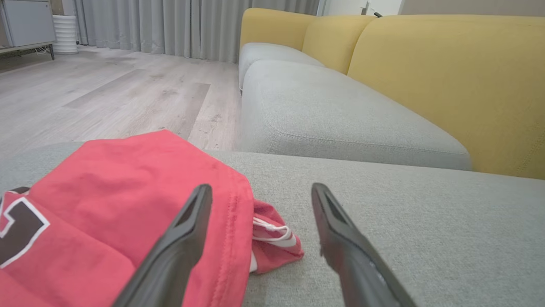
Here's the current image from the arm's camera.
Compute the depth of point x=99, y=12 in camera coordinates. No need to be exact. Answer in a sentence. The distance from the camera to point x=99, y=12 is 293cm.
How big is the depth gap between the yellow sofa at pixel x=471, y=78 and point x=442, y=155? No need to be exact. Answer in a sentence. The yellow sofa at pixel x=471, y=78 is more remote from the camera than point x=442, y=155 by 13cm.
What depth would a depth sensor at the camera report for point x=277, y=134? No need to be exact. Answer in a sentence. In this image, the depth of point x=277, y=134 is roughly 58cm.
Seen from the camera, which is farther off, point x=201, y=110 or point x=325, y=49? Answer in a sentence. In terms of distance to the camera, between point x=201, y=110 and point x=325, y=49 the larger belongs to point x=325, y=49.
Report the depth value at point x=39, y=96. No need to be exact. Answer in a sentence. The z-distance from the camera to point x=39, y=96 is 138cm.
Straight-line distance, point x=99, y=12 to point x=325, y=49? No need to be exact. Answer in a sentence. The direct distance between point x=99, y=12 and point x=325, y=49 works out to 279cm.
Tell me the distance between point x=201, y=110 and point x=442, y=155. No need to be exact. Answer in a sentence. The distance from point x=201, y=110 to point x=442, y=155 is 131cm.
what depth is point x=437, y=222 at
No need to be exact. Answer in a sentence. From the lens, point x=437, y=222 is about 26cm away.
